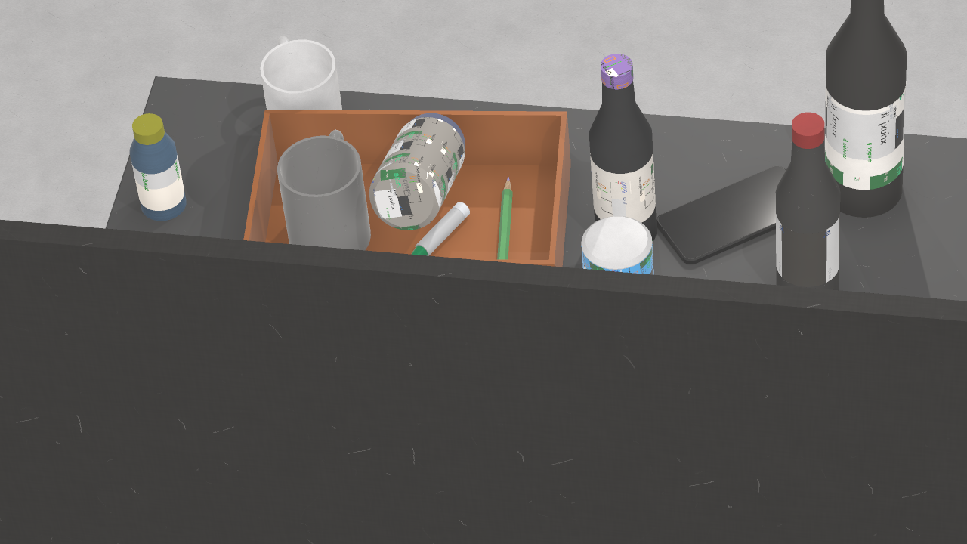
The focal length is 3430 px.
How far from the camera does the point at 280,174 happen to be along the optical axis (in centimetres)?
329.7

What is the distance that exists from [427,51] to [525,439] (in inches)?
74.21

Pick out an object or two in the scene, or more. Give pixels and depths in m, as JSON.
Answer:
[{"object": "pencil", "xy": [505, 221], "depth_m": 3.362}, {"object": "bottle", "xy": [156, 169], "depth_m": 3.357}]

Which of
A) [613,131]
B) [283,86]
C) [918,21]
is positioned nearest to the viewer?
[613,131]

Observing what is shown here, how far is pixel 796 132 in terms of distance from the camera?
122.60 inches

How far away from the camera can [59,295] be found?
8.987 feet

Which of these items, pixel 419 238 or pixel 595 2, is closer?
pixel 419 238

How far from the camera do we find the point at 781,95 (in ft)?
14.787

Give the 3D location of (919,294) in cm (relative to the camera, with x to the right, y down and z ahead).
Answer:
(41.6, 2.1, 328.0)

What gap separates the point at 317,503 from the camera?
2891 mm

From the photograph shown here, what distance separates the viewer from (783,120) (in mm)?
4477

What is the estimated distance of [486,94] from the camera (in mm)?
4546

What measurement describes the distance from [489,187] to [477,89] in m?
1.157

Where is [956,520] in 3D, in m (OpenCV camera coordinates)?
(0.380, 0.199, 2.758)

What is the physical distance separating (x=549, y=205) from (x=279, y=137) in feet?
0.917

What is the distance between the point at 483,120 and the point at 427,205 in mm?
158

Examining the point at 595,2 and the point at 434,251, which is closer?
the point at 434,251

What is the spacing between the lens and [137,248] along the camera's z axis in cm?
268.2
